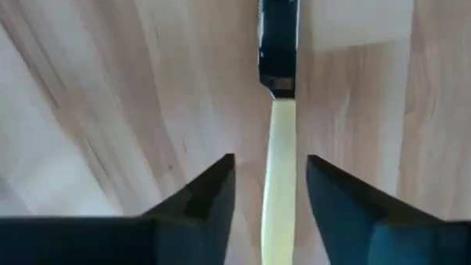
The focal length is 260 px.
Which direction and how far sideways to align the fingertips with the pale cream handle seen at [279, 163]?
0.003 m to the right
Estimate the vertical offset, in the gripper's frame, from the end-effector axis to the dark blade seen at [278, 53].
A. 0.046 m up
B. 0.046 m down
A.
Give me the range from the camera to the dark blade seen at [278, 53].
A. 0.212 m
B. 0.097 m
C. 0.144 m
B.
